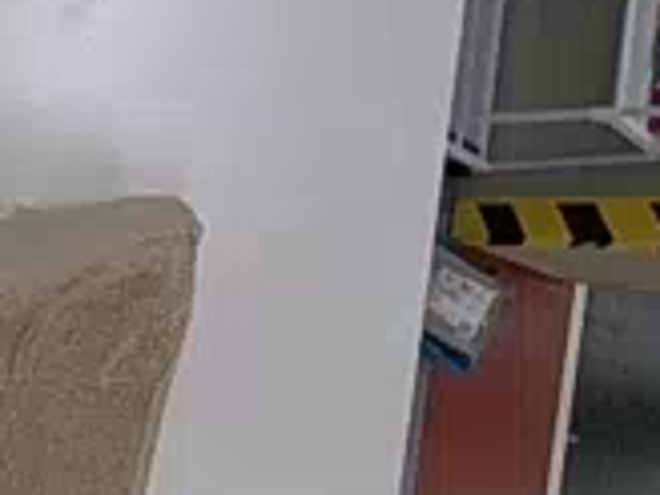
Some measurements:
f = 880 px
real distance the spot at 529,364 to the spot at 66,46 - 103 inches.
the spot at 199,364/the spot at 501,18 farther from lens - The spot at 501,18.
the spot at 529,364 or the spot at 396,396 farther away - The spot at 529,364.
